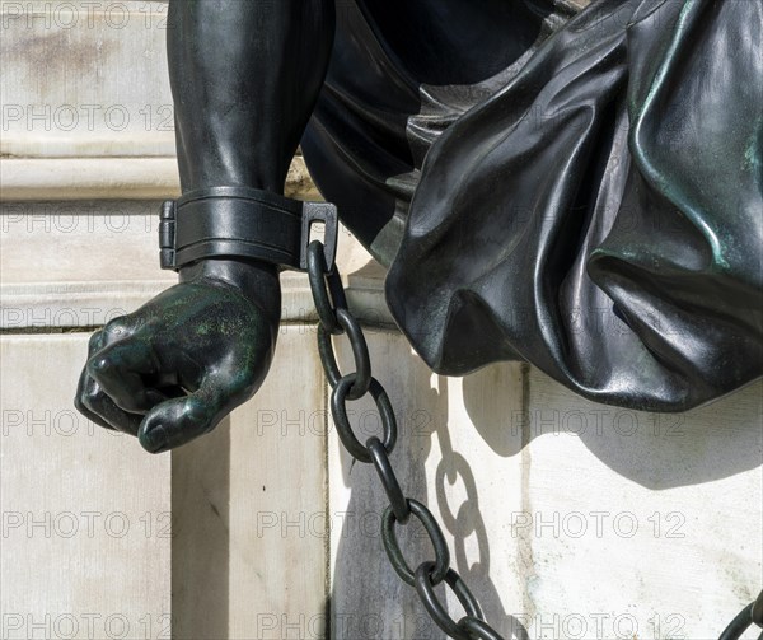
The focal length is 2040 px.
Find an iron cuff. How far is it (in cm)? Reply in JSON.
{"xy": [243, 228], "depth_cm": 160.6}
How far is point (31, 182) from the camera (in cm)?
207.3
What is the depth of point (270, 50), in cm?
164.9
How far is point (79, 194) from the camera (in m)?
2.09
